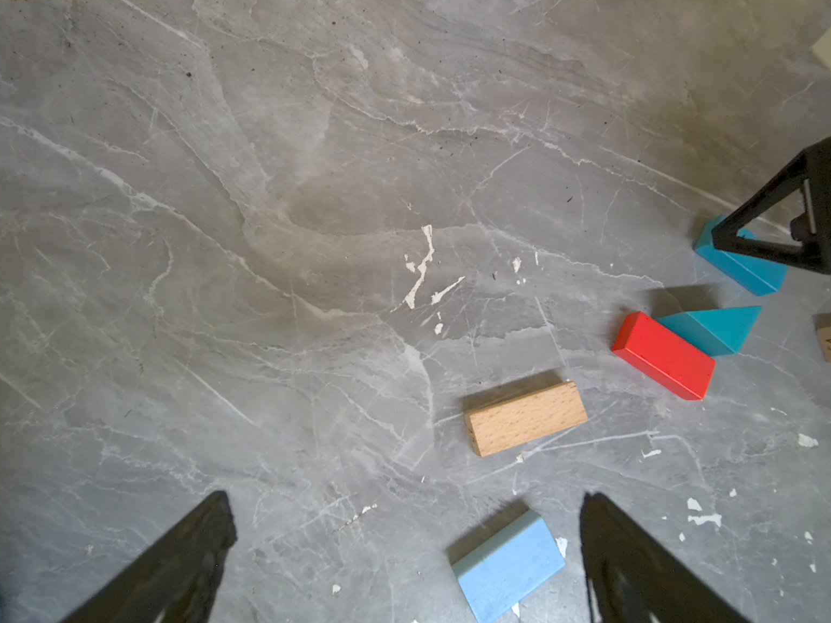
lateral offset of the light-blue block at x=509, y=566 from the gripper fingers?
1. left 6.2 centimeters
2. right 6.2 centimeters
2. right 6.2 centimeters
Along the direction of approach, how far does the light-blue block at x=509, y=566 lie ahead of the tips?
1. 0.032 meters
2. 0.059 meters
2. 0.059 meters
